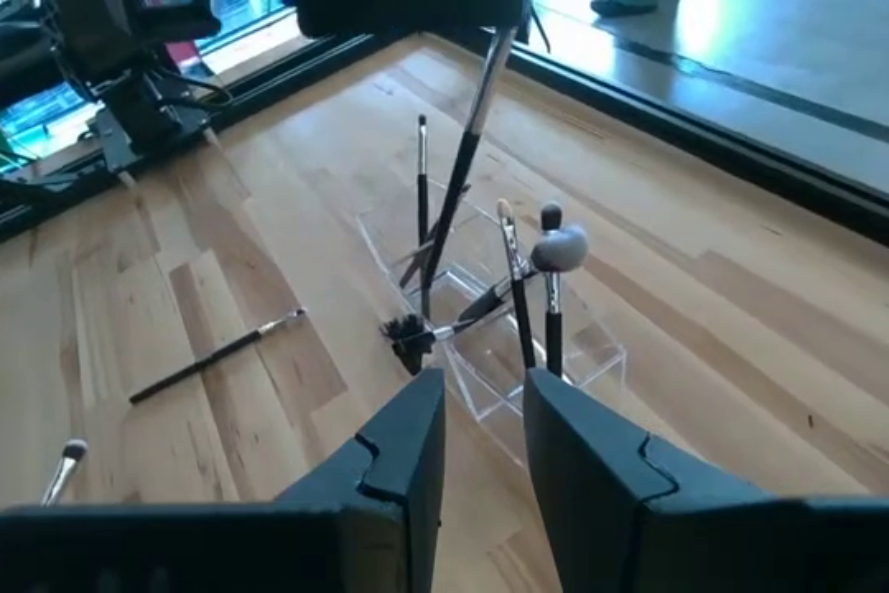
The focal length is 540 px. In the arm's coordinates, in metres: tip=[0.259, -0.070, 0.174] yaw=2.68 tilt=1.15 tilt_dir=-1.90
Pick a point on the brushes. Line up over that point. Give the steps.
Brushes: at (519, 287)
Going straight down, the gripper lands: below the picture
Gap right in the picture ~ 0.001 m
Gap up in the picture ~ 0.122 m
Picture right, in the arm's axes = (cos(yaw), sin(yaw)) = (cos(2.68), sin(2.68)) = (-0.895, 0.445)
Picture up, in the arm's axes = (-sin(yaw), cos(yaw)) = (-0.445, -0.895)
Move = gap right * picture right + gap up * picture up = 0.001 * (-0.895, 0.445) + 0.122 * (-0.445, -0.895) = (-0.055, -0.109) m
Goal = tip + move = (0.259, -0.070) + (-0.055, -0.109) = (0.204, -0.179) m
Length of the move = sqrt((-0.055)**2 + (-0.109)**2) = 0.122 m
Lined up to begin with (within 0.02 m)? 0.122 >= 0.02, so no
